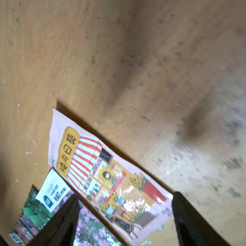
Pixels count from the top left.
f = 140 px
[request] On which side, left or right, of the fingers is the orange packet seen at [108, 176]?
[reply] Left.
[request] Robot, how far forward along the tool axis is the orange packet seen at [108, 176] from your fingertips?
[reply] 6.2 cm.
